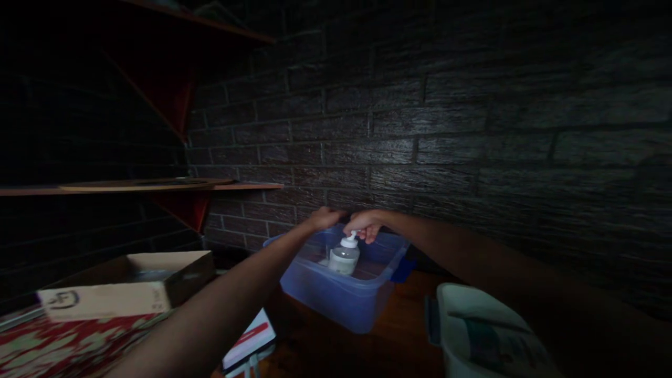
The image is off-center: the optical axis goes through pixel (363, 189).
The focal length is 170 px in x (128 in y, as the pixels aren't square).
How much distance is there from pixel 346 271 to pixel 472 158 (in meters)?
0.50

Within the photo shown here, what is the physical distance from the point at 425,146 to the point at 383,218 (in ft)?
1.07

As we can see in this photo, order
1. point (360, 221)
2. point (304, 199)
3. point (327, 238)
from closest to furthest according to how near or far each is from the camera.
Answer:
point (360, 221) < point (327, 238) < point (304, 199)

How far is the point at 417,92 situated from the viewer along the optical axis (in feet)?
1.49

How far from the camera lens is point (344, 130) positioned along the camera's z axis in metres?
0.55

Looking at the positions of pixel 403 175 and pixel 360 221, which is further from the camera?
pixel 403 175

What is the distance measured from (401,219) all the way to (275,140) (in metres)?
0.63

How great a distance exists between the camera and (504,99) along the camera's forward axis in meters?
0.40

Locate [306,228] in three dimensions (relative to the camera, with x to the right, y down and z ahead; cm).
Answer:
(-10.8, 9.7, 31.4)

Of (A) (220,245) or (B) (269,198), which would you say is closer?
(B) (269,198)

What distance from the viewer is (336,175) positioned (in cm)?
59.6

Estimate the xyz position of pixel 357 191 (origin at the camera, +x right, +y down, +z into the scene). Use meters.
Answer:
(-0.021, 0.007, 0.582)

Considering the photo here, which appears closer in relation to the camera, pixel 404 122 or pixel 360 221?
pixel 360 221

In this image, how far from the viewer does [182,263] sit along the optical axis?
2.043 feet

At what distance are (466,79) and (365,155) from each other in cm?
35.5

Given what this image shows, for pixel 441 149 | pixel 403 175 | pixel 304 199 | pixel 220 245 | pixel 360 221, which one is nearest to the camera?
pixel 360 221

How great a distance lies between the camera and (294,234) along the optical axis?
0.971ft

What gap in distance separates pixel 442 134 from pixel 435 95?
133mm

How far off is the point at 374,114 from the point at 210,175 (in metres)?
0.88

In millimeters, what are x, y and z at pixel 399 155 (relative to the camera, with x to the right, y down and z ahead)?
(110, -143, 511)

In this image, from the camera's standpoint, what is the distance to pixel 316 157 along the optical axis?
60.3cm

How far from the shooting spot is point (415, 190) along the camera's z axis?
20.37 inches

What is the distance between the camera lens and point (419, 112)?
18.36 inches
